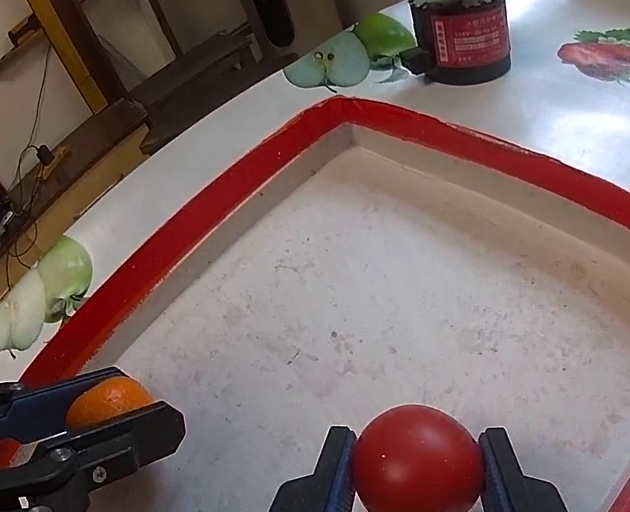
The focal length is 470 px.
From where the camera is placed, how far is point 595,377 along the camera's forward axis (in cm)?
12.7

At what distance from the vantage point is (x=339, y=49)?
11.96 inches

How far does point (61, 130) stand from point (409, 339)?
204.6 cm

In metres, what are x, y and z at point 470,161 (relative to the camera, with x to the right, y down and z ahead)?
(0.064, -0.041, 0.189)

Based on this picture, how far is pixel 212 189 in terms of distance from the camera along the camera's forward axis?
217 mm

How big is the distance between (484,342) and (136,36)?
6.612ft

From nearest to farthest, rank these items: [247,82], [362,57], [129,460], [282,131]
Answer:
[129,460]
[282,131]
[362,57]
[247,82]

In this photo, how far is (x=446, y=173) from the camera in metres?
0.203

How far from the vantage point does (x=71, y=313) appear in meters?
0.244

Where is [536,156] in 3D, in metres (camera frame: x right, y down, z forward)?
(0.080, -0.039, 0.160)

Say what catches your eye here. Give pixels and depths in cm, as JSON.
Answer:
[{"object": "red round fruit", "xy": [417, 467], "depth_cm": 9.5}]

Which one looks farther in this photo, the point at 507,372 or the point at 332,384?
the point at 332,384

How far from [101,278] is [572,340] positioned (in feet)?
0.782

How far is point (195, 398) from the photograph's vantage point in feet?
0.583

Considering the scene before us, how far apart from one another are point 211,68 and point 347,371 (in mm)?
1365

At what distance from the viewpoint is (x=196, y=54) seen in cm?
145.2

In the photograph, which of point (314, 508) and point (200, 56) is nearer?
point (314, 508)

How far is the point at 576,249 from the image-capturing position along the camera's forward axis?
16.0 cm
